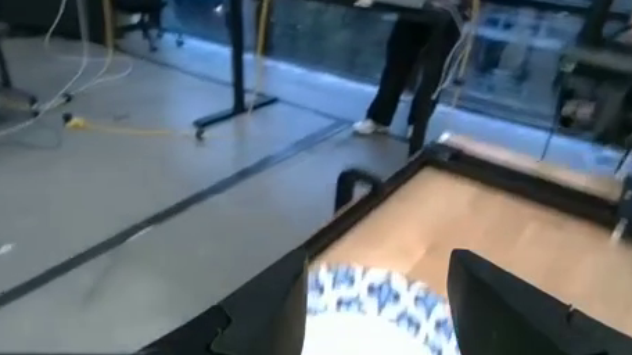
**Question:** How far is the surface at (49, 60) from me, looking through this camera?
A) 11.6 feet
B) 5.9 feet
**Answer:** A

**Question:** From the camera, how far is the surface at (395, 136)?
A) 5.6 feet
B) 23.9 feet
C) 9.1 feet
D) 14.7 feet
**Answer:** C

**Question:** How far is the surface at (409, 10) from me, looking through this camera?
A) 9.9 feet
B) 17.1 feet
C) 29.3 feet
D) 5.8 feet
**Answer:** D

